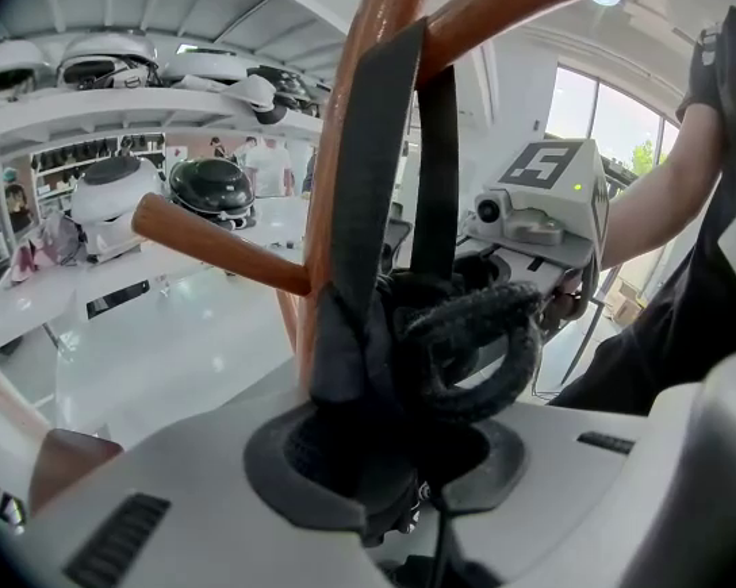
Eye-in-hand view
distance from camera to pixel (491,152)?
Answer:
3.57 m
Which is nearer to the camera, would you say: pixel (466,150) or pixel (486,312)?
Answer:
pixel (486,312)
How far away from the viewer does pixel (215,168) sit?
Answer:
0.66 m
